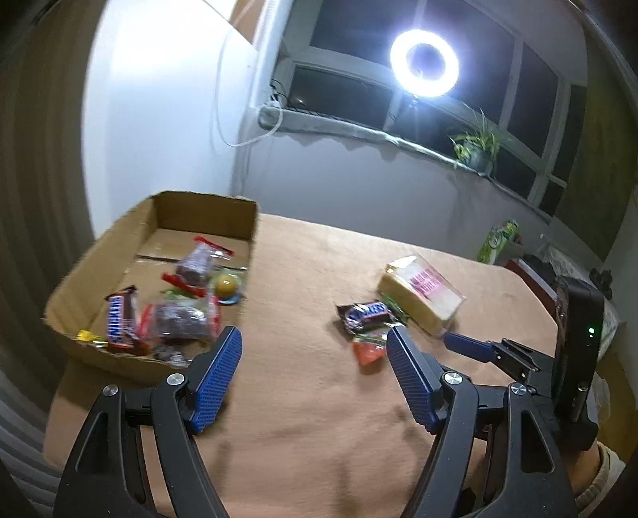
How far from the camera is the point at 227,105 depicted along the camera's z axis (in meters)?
0.49

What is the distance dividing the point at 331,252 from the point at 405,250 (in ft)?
0.55

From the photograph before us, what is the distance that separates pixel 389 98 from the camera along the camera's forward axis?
4.091 ft

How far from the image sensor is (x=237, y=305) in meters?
0.25

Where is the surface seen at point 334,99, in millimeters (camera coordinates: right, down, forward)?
(136, -1025, 1276)

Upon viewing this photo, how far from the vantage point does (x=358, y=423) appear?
6.64 inches

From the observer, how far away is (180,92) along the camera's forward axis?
0.889 ft

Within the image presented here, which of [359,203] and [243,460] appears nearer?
[243,460]

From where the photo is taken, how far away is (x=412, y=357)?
8.5 centimetres

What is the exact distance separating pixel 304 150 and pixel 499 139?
1646 mm

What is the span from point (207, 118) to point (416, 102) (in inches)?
29.20

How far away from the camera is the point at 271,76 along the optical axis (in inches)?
32.30

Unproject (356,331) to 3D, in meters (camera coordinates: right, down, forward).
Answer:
(0.046, 0.070, 0.246)

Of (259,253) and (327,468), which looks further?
(259,253)

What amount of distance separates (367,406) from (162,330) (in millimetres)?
186

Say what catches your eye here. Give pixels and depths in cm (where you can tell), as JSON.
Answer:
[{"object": "ring light", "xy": [425, 62]}, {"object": "small orange-lidded cup", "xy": [369, 351], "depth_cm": 22.0}, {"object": "green carton", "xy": [499, 239], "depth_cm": 86.7}, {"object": "cardboard box", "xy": [120, 239], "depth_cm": 22.2}, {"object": "potted plant", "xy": [477, 148], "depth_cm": 70.0}, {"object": "bagged sandwich", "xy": [423, 293], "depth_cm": 28.4}]

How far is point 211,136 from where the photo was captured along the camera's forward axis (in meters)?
0.47
